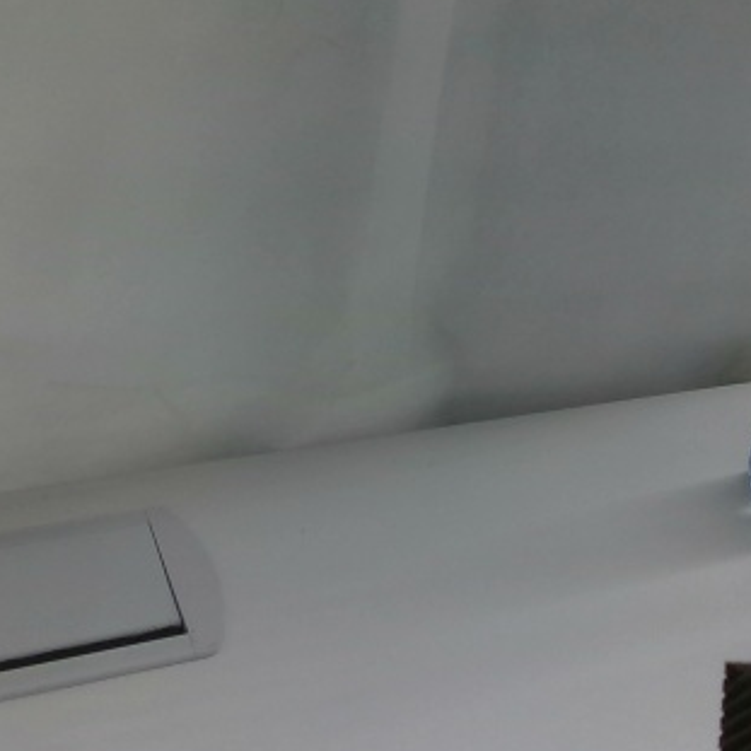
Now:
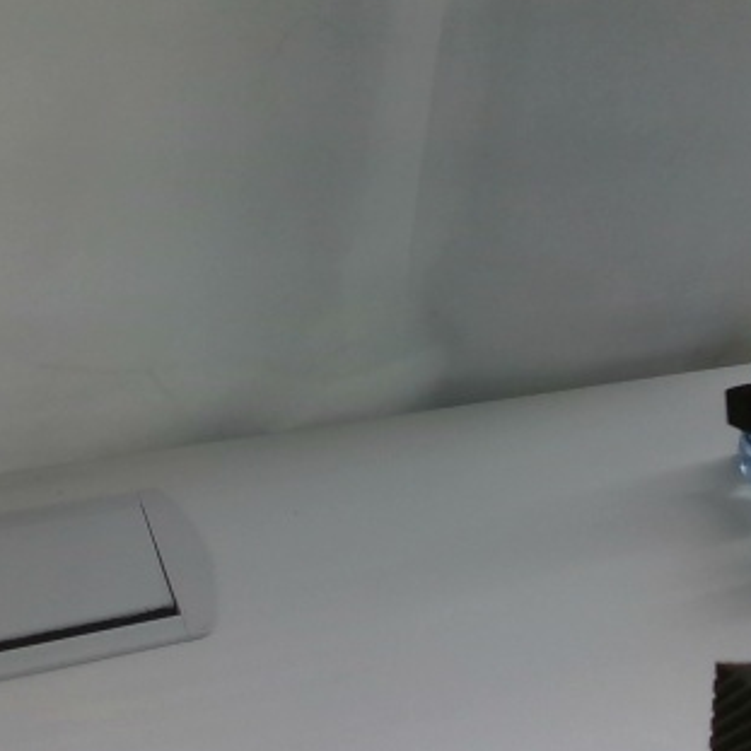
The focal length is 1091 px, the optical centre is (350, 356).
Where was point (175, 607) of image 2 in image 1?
[182, 625]
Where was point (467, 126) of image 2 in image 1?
[473, 145]
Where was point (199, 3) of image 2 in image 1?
[207, 24]
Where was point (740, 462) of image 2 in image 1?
[750, 479]
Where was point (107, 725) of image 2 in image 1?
[115, 744]
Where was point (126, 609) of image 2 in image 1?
[134, 628]
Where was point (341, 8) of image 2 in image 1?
[348, 29]
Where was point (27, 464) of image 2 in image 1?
[35, 483]
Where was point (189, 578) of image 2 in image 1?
[197, 596]
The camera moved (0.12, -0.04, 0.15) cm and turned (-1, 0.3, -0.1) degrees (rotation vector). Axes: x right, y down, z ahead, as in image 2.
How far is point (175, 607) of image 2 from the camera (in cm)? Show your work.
In image 1: (182, 625)
Lens distortion: small
Corrected for the turn = (182, 625) rotated by (1, -0.3, 0.1) degrees = (176, 605)
Parallax in y = 605 − 607 = -2 px, too small to triangulate
Depth by eye ≈ 51.4 cm
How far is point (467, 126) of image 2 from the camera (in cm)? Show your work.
In image 1: (473, 145)
Lens distortion: small
Corrected for the turn = (473, 145) rotated by (1, -0.3, 0.1) degrees = (468, 126)
Parallax in x = 468 − 467 = 1 px, too small to triangulate
Depth by eye ≈ 60.3 cm
